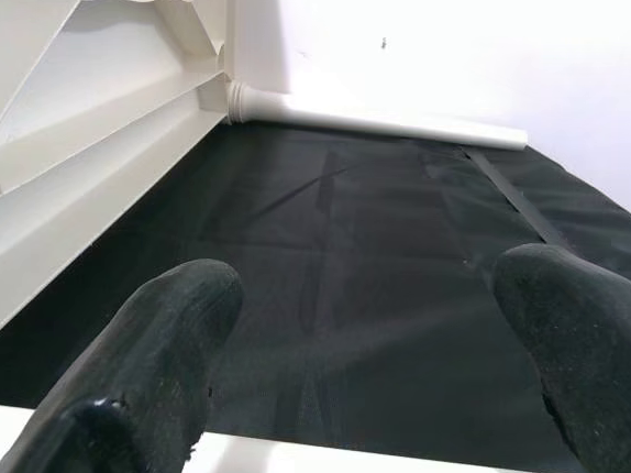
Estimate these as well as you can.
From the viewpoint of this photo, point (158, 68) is 389 millimeters away.
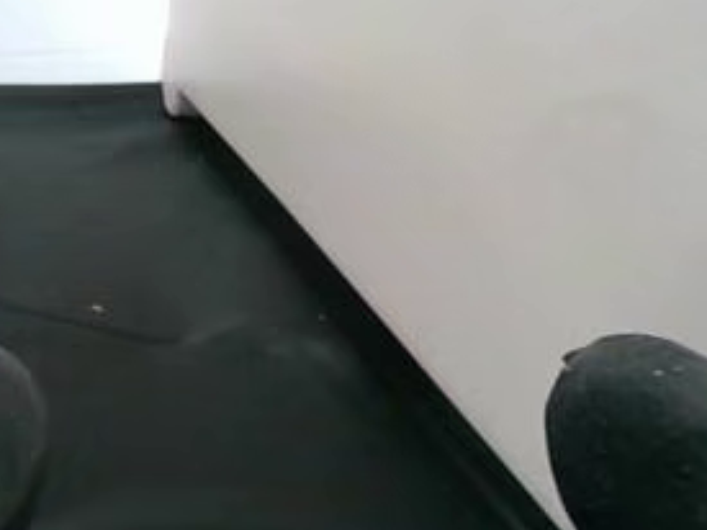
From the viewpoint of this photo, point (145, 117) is 544 millimeters away.
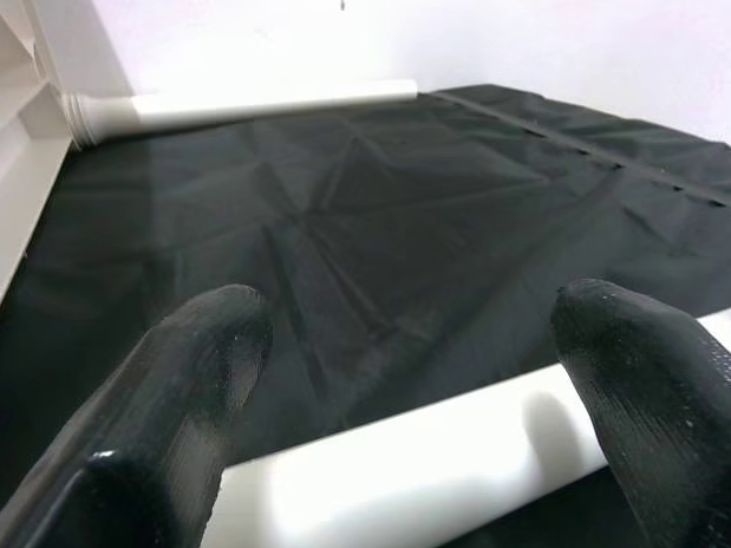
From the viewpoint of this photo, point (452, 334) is 199 millimeters away.
